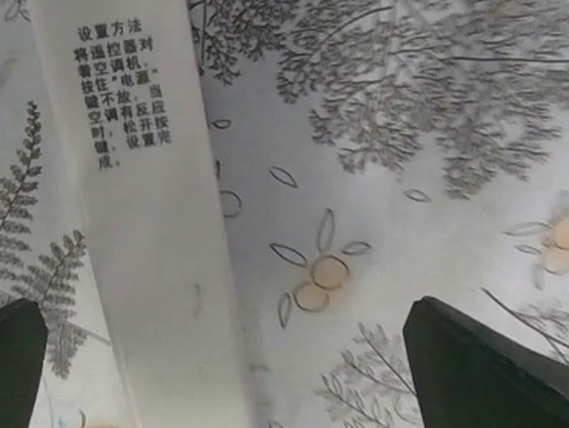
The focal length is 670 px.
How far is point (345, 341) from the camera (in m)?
0.17
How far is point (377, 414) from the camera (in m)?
0.18
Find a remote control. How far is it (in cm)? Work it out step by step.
Location: (146, 194)
Edge pixels: (83, 225), (220, 201)
Size in pixels = √((220 − 83)² + (225 − 201)²) = 139 px
Physical size ≈ 2.8 cm
Distance from the camera = focal length × physical size / size in pixels = 670 × 2.8 / 139 = 13.5 cm
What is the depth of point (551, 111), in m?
0.15
